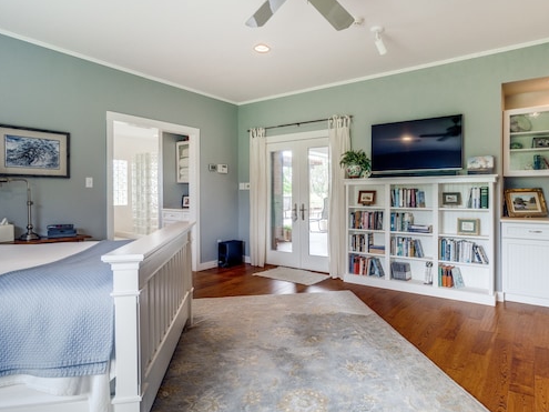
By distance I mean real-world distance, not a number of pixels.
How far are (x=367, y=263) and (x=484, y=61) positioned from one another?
9.04ft

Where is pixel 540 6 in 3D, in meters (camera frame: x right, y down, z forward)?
(2.24, -1.68, 2.58)

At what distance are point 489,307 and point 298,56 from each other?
3455 millimetres

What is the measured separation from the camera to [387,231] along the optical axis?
398cm

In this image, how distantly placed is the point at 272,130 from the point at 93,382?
14.5ft

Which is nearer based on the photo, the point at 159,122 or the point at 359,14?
the point at 359,14

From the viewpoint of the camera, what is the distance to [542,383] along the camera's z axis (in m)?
1.93

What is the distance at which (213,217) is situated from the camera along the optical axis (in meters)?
5.33

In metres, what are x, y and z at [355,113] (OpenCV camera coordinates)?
(1.15, -1.30, 4.47)

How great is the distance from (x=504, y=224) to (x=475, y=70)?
178 centimetres

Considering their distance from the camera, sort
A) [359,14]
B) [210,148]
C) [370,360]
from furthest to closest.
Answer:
[210,148] → [359,14] → [370,360]

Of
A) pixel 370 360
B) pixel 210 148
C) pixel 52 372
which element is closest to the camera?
pixel 52 372

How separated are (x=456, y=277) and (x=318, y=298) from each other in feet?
5.37

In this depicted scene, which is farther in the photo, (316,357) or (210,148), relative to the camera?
(210,148)

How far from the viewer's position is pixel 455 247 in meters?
3.61

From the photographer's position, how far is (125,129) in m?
7.52

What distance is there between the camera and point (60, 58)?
11.9 ft

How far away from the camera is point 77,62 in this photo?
375 cm

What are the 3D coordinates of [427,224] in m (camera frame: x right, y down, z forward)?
(1.91, 0.23, 3.91)

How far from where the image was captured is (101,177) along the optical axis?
399 cm

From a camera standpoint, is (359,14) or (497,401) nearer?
(497,401)

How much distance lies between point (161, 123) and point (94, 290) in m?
3.61

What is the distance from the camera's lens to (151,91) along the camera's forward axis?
444 centimetres
